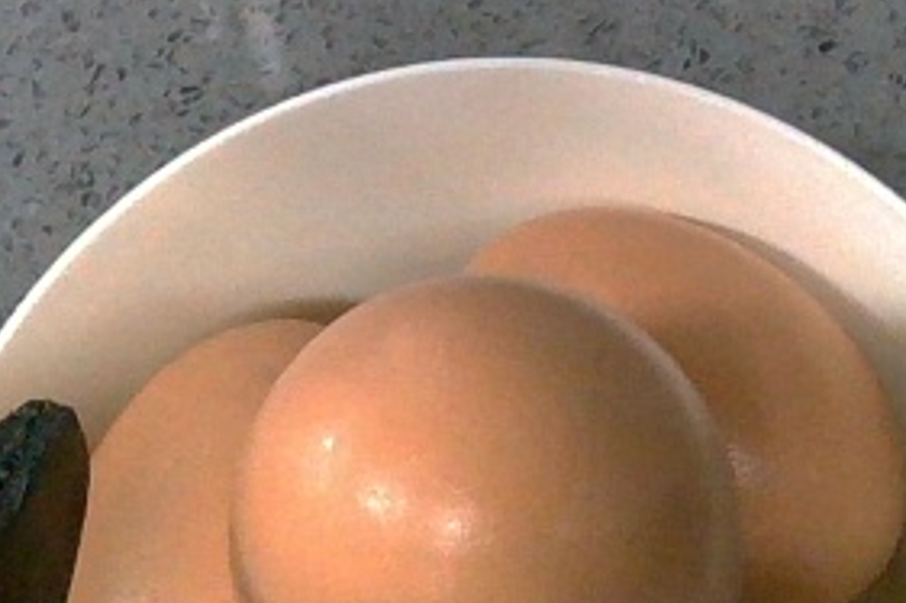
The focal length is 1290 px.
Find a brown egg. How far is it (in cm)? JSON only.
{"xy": [491, 507], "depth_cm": 8.8}
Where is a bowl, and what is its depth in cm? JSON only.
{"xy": [356, 198], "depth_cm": 15.2}
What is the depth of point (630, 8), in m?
0.211
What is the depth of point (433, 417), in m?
0.089
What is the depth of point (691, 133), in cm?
14.5
